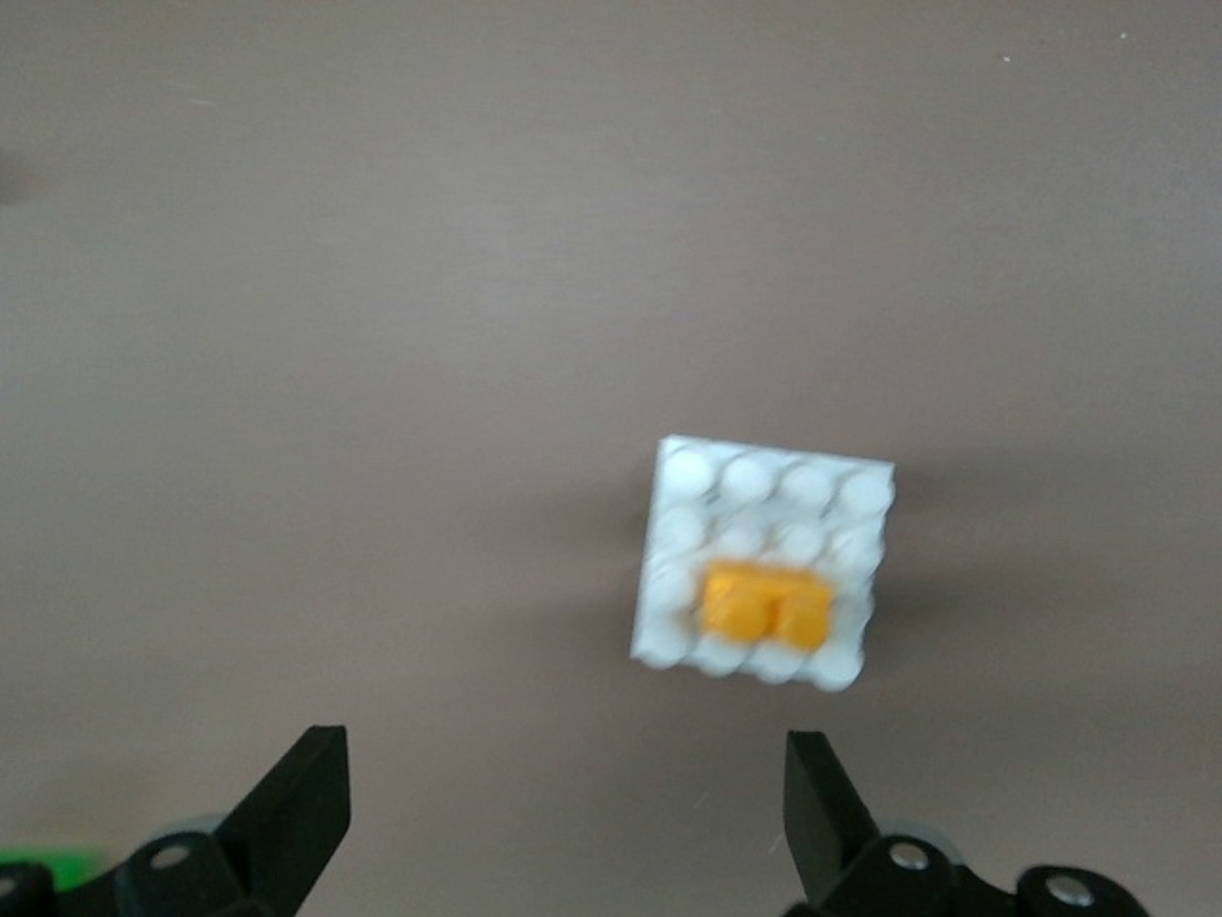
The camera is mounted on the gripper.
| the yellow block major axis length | 6.4 centimetres |
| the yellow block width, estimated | 3.7 centimetres |
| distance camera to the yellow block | 37.0 centimetres |
